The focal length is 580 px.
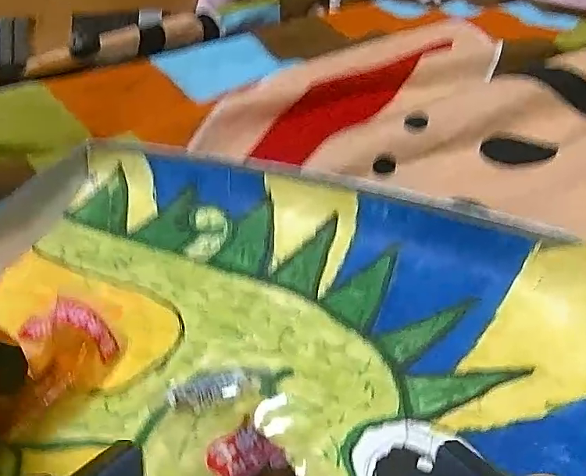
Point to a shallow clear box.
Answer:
[23,208]

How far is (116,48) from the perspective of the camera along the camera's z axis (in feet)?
1.624

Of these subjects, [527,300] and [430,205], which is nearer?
[527,300]

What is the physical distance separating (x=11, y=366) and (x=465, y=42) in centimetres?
38.5

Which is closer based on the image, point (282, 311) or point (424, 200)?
point (282, 311)

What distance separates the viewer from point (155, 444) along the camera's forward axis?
0.693 ft

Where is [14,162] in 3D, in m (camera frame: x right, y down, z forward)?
(-0.170, -0.050, 0.328)

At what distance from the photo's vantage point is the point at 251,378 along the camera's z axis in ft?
0.791

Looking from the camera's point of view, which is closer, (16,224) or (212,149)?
(16,224)

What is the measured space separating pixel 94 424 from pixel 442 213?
201mm

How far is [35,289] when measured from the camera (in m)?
0.283

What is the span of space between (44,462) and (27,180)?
0.189 m

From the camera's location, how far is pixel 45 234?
32.1 centimetres

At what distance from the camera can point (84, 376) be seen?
228 millimetres

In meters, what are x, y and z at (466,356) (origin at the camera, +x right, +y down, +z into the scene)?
(0.080, 0.053, 0.257)

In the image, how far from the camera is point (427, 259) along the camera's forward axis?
29.8 centimetres

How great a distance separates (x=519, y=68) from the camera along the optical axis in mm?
375

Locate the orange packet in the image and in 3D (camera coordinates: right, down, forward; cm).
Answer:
(64, 349), at (-9.5, 4.4, 22.5)

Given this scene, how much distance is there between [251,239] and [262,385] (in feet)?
0.319
